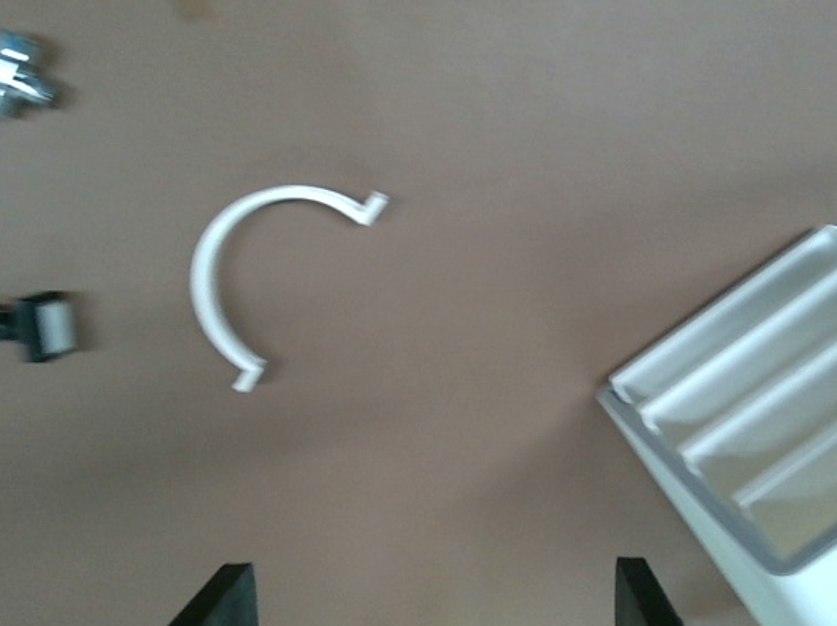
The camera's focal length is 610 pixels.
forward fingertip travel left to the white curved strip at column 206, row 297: 322 mm
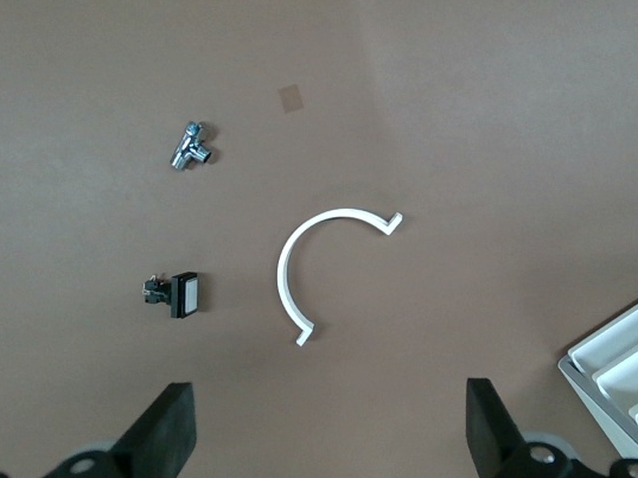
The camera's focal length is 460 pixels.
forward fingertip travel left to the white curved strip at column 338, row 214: 392 mm
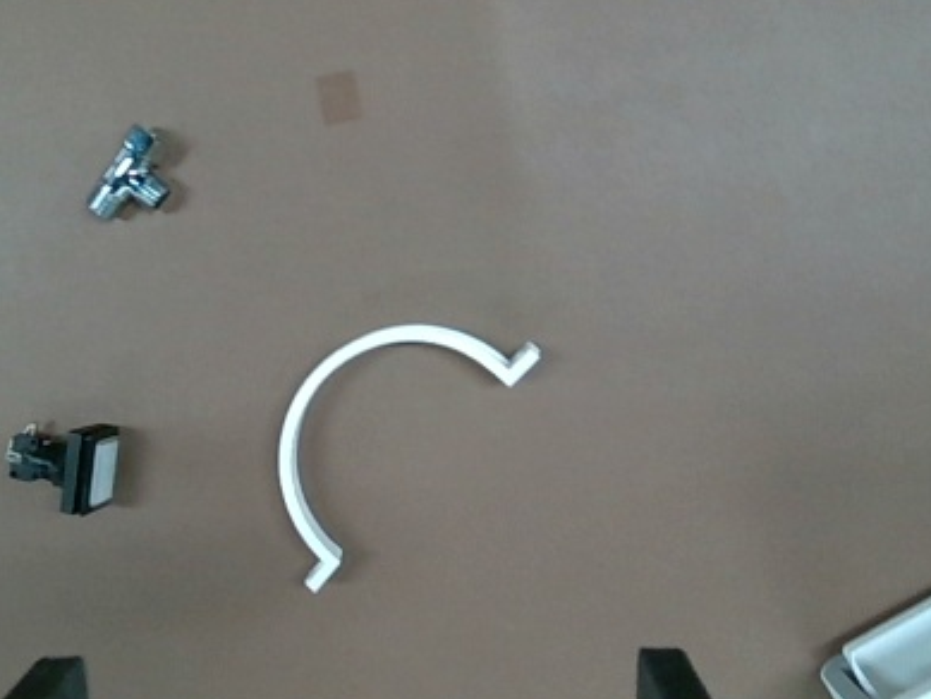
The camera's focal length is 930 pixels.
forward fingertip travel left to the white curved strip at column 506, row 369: 385 mm
